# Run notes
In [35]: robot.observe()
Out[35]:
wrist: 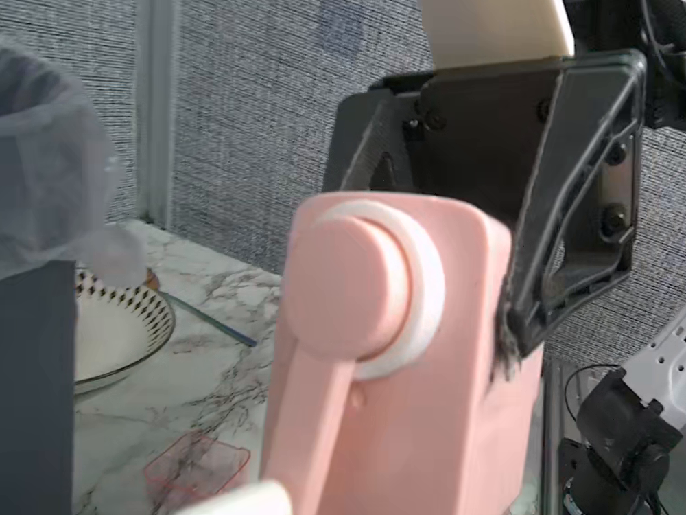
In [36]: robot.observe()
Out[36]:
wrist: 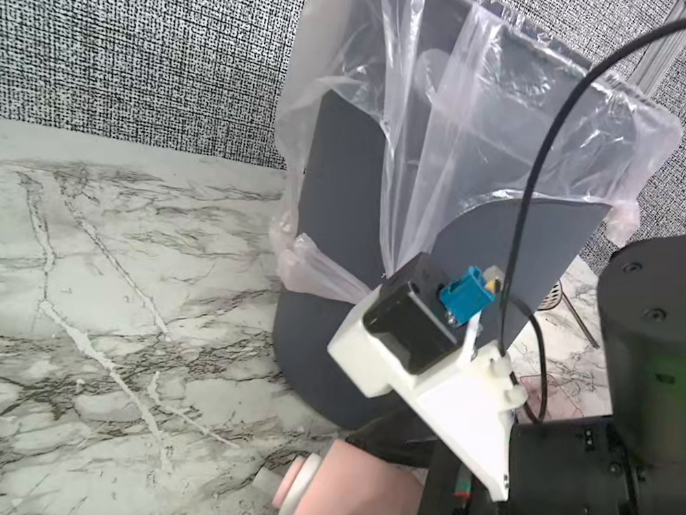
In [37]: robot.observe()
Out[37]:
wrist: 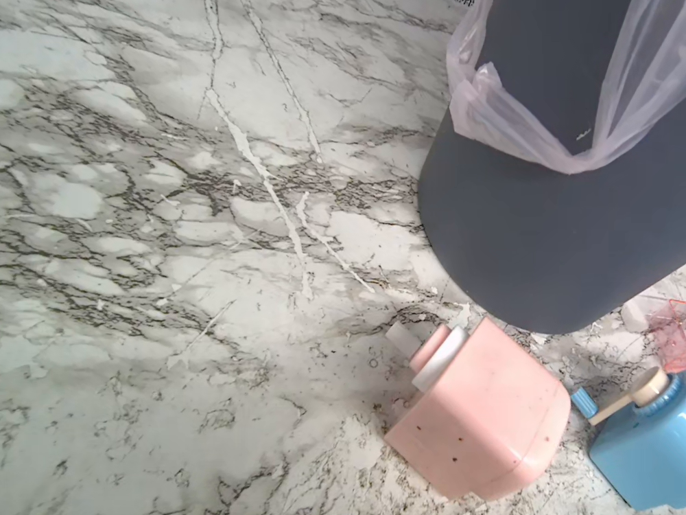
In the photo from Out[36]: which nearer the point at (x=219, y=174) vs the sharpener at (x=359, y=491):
the sharpener at (x=359, y=491)
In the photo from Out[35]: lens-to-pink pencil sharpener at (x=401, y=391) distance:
9.2 centimetres
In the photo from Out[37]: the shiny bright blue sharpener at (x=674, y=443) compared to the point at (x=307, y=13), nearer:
the shiny bright blue sharpener at (x=674, y=443)
